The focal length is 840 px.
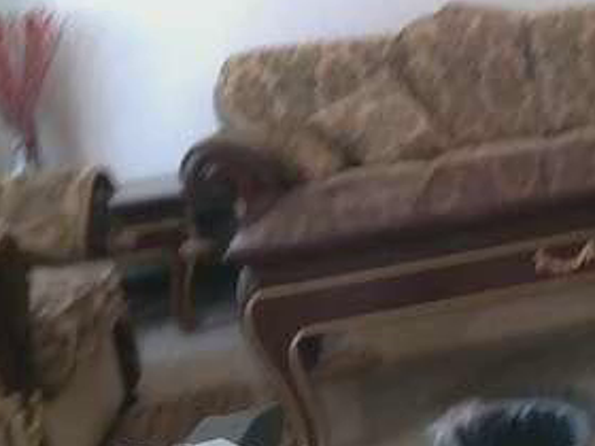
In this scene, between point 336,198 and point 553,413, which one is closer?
point 553,413

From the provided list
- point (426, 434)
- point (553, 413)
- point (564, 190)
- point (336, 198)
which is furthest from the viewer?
point (336, 198)

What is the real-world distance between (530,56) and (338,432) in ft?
6.735

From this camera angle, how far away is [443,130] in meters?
3.365

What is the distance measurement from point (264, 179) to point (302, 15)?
43.64 inches

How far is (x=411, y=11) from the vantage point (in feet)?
11.967

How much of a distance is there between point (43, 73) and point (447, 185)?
7.088 feet

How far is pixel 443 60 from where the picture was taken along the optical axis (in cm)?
338.8

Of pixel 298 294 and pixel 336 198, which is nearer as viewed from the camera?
pixel 298 294

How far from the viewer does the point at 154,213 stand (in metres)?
2.936

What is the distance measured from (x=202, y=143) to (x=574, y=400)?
152.2 centimetres

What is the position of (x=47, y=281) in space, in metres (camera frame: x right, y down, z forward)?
(-0.546, 0.131, 1.983)

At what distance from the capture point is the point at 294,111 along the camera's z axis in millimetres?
3368

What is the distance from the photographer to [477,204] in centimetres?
165.0

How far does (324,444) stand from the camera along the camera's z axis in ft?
5.790

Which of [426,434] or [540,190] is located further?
[426,434]

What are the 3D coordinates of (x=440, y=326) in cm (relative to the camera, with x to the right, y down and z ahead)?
(43.0, 30.9, 247.5)

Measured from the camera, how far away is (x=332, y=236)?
64.87 inches

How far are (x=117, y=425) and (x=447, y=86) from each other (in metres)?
1.883

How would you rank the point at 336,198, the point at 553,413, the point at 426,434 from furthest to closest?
1. the point at 336,198
2. the point at 426,434
3. the point at 553,413

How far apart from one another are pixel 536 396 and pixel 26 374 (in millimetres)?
1095

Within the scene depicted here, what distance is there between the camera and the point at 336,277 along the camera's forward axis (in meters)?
1.690

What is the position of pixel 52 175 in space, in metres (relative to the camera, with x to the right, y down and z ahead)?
(-0.611, -0.121, 2.256)
